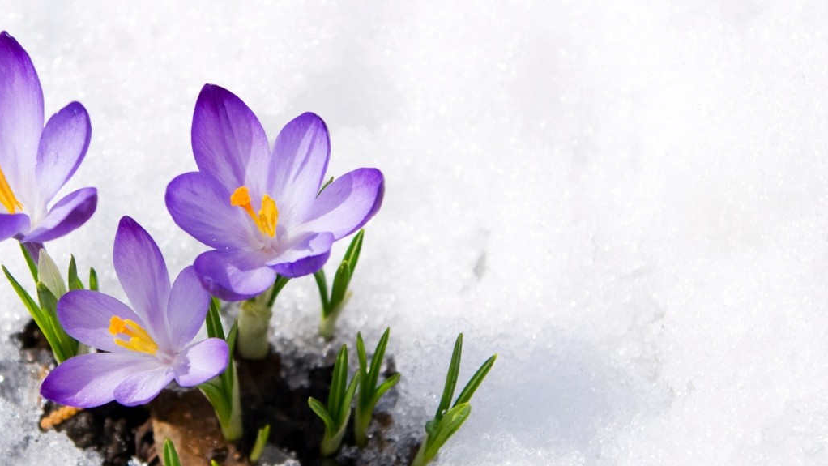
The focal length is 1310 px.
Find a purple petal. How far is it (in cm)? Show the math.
Location: (12, 113)
Edge pixels: (2, 32), (29, 207)
Apparent size = √((29 - 2)² + (207 - 32)²) = 177 px
Real size ≈ 4.1 cm
Distance = focal length × real size / apparent size = 1310 × 4.1 / 177 = 30.3 cm
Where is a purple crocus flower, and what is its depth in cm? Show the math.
Location: (263, 197)
Edge pixels: (191, 141), (334, 241)
Apparent size = √((334 - 191)² + (241 - 141)²) = 174 px
Real size ≈ 4.0 cm
Distance = focal length × real size / apparent size = 1310 × 4.0 / 174 = 30.1 cm
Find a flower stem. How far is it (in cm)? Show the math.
Location: (254, 327)
Edge pixels: (250, 359), (259, 294)
Apparent size = √((259 - 250)² + (359 - 294)²) = 66 px
Real size ≈ 1.7 cm
Distance = focal length × real size / apparent size = 1310 × 1.7 / 66 = 33.7 cm
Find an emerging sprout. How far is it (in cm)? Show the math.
Location: (224, 381)
Edge pixels: (215, 297), (232, 442)
Apparent size = √((232 - 215)² + (442 - 297)²) = 146 px
Real size ≈ 3.7 cm
Distance = focal length × real size / apparent size = 1310 × 3.7 / 146 = 33.2 cm
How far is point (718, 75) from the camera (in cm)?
40.1
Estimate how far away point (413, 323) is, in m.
0.371
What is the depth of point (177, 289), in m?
0.300
